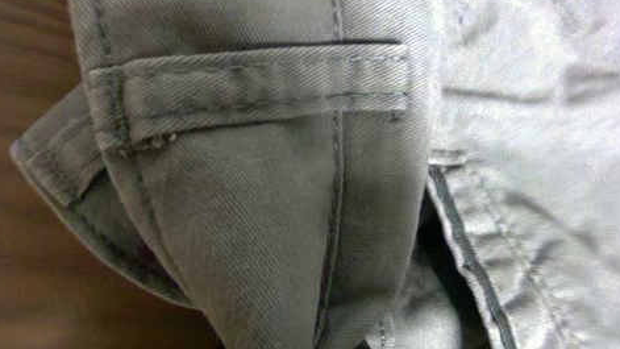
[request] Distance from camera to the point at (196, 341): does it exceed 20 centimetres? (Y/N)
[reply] N
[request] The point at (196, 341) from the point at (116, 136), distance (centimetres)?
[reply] Approximately 6.5 centimetres.
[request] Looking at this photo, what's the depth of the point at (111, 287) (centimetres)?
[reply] I'd say 10.7 centimetres.
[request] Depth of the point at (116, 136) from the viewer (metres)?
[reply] About 0.082 metres.
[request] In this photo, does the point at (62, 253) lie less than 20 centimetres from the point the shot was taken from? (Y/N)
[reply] Y
